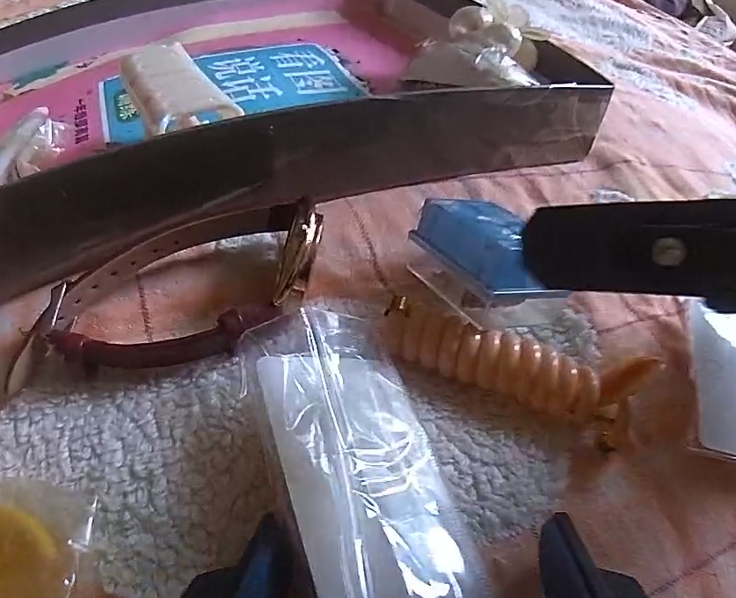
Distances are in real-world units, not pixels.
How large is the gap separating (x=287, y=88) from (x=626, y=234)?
0.633 feet

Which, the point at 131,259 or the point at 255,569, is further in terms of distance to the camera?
the point at 131,259

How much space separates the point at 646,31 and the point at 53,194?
0.514 meters

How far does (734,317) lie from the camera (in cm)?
16.4

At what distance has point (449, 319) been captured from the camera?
14.8 centimetres

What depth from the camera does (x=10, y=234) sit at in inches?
5.32

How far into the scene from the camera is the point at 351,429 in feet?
0.395

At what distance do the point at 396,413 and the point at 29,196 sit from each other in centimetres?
12.0

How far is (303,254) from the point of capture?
0.146 meters

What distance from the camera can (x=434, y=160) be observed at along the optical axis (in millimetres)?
198

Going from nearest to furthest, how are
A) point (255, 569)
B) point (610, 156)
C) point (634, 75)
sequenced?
1. point (255, 569)
2. point (610, 156)
3. point (634, 75)

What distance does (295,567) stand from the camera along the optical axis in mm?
106

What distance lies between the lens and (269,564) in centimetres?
9.4

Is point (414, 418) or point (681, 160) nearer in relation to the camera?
point (414, 418)

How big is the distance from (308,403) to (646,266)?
3.10 inches

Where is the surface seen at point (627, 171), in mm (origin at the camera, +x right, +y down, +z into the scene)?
(115, -62, 224)

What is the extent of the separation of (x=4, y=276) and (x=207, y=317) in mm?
70

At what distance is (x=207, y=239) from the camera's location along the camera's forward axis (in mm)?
164

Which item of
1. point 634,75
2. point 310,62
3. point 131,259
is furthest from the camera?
point 634,75

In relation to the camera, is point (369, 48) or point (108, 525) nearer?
point (108, 525)

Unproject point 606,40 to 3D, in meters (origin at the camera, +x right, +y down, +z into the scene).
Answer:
(0.197, -0.235, 0.403)

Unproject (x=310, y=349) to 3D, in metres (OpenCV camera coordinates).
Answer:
(-0.014, 0.013, 0.137)
